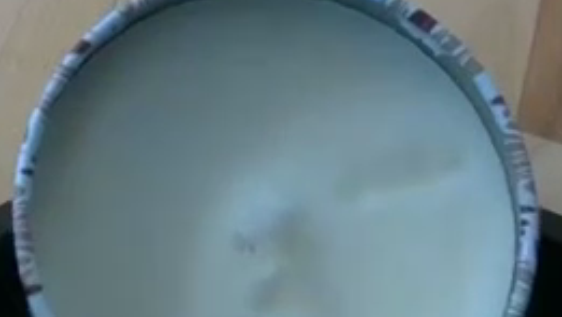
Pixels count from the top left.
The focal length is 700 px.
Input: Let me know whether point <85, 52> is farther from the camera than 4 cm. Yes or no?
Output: Yes.
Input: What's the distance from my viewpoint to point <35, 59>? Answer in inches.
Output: 4.7 in.
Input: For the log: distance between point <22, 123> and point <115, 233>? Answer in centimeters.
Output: 4.1 cm.
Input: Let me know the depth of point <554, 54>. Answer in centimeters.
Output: 13.3 cm.
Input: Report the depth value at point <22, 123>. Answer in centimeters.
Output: 11.6 cm.
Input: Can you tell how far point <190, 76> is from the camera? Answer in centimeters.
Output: 8.9 cm.
